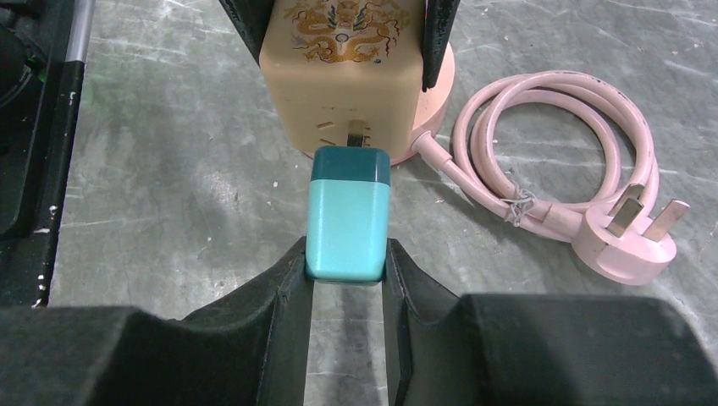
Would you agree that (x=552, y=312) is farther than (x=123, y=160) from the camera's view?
No

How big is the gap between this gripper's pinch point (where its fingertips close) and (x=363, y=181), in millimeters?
39

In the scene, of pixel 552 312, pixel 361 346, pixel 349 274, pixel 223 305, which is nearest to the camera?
pixel 552 312

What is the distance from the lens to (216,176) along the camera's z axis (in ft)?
0.67

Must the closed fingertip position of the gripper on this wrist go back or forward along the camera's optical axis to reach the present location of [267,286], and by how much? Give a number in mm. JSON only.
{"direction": "back", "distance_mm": 56}

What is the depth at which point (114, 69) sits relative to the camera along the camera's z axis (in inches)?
9.24

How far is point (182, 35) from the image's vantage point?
244 millimetres

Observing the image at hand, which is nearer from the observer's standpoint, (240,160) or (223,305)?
(223,305)

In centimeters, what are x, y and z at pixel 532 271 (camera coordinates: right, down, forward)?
(8.3, 3.5, 18.2)

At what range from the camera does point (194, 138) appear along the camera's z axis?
0.703 ft

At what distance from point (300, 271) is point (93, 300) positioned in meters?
0.14

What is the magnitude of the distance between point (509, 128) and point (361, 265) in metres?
0.14

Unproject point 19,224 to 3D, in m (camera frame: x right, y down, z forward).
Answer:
(-0.180, 0.012, 0.189)

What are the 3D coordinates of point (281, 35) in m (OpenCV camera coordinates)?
(-0.029, -0.057, 0.125)

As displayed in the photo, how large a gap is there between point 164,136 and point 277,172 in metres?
0.07

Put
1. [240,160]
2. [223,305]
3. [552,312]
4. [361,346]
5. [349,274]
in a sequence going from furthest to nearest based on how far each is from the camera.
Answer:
[240,160]
[361,346]
[349,274]
[223,305]
[552,312]

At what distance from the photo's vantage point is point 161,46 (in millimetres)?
241

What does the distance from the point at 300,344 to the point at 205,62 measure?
20.7cm

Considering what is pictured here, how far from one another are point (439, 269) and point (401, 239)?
0.02m

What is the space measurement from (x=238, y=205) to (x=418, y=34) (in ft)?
0.42

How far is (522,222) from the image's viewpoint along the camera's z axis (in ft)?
0.58

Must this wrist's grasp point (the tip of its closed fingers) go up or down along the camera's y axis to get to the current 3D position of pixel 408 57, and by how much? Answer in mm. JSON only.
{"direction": "up", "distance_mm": 66}

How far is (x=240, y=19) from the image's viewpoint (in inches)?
4.70

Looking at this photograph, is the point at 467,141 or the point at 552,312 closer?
the point at 552,312

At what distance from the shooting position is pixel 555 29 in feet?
0.78

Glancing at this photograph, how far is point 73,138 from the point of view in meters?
0.22

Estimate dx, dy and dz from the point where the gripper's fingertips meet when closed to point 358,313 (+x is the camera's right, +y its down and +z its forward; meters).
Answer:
(0.002, 0.035, 0.028)
